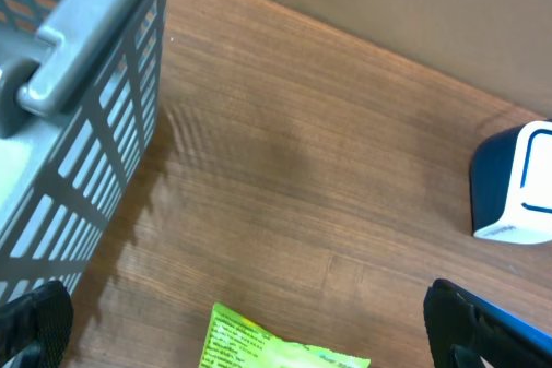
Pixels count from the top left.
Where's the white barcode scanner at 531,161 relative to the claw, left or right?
right
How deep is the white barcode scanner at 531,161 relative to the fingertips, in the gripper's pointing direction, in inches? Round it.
approximately 10 in
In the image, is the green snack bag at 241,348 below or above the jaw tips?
below
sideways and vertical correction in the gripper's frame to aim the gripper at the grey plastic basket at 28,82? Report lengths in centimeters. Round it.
7 cm left / 5 cm up
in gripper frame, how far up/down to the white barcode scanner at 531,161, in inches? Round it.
3 in down
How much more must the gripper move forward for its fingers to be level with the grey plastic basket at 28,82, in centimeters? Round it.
approximately 5 cm
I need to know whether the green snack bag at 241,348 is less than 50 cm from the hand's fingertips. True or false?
true
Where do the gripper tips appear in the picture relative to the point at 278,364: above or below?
above
